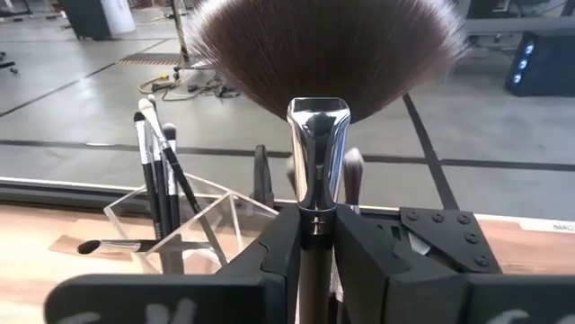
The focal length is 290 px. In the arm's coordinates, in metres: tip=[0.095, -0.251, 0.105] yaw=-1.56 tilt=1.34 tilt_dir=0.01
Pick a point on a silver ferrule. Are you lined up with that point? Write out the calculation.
Silver ferrule: pixel (316, 148)
Where the gripper would land if lowered straight down: (316, 213)
Error right in the image ≈ -0.001 m
Error up in the image ≈ -0.004 m
Image right, in the arm's axes = (cos(yaw), sin(yaw)) = (cos(-1.56), sin(-1.56)) = (0.011, -1.000)
Image up, in the arm's axes = (-sin(yaw), cos(yaw)) = (1.000, 0.011)
Move = error right · image right + error up · image up = -0.001 · (0.011, -1.000) + (-0.004) · (1.000, 0.011) = (-0.004, 0.001) m
Goal = tip + move = (0.095, -0.251) + (-0.004, 0.001) = (0.091, -0.250) m
Distance to move = √((-0.004)² + 0.001²) = 0.004 m
Lined up (within 0.02 m)? 0.004 < 0.02, so yes
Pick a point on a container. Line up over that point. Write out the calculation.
Container: pixel (216, 220)
Where the gripper would land if lowered straight down: (316, 213)
Error right in the image ≈ -0.057 m
Error up in the image ≈ 0.055 m (as if seen from straight overhead; perspective puts the point's pixel below the landing spot)
Image right, in the arm's axes = (cos(yaw), sin(yaw)) = (cos(-1.56), sin(-1.56)) = (0.011, -1.000)
Image up, in the arm's axes = (-sin(yaw), cos(yaw)) = (1.000, 0.011)
Move = error right · image right + error up · image up = -0.057 · (0.011, -1.000) + 0.055 · (1.000, 0.011) = (0.054, 0.058) m
Goal = tip + move = (0.095, -0.251) + (0.054, 0.058) = (0.149, -0.193) m
Distance to move = √(0.054² + 0.058²) = 0.079 m
Already lined up (within 0.02 m)? 0.079 ≥ 0.02, so no
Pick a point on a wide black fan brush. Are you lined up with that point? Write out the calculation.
Wide black fan brush: pixel (316, 54)
Where the gripper would land if lowered straight down: (316, 213)
Error right in the image ≈ -0.001 m
Error up in the image ≈ 0.013 m
Image right, in the arm's axes = (cos(yaw), sin(yaw)) = (cos(-1.56), sin(-1.56)) = (0.011, -1.000)
Image up, in the arm's axes = (-sin(yaw), cos(yaw)) = (1.000, 0.011)
Move = error right · image right + error up · image up = -0.001 · (0.011, -1.000) + 0.013 · (1.000, 0.011) = (0.013, 0.001) m
Goal = tip + move = (0.095, -0.251) + (0.013, 0.001) = (0.108, -0.250) m
Distance to move = √(0.013² + 0.001²) = 0.013 m
Lined up (within 0.02 m)? 0.013 < 0.02, so yes
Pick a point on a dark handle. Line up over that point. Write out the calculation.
Dark handle: pixel (314, 256)
Where the gripper would land if lowered straight down: (316, 213)
Error right in the image ≈ -0.002 m
Error up in the image ≈ -0.018 m
Image right, in the arm's axes = (cos(yaw), sin(yaw)) = (cos(-1.56), sin(-1.56)) = (0.011, -1.000)
Image up, in the arm's axes = (-sin(yaw), cos(yaw)) = (1.000, 0.011)
Move = error right · image right + error up · image up = -0.002 · (0.011, -1.000) + (-0.018) · (1.000, 0.011) = (-0.018, 0.002) m
Goal = tip + move = (0.095, -0.251) + (-0.018, 0.002) = (0.077, -0.249) m
Distance to move = √((-0.018)² + 0.002²) = 0.018 m
Already lined up (within 0.02 m)? 0.018 < 0.02, so yes
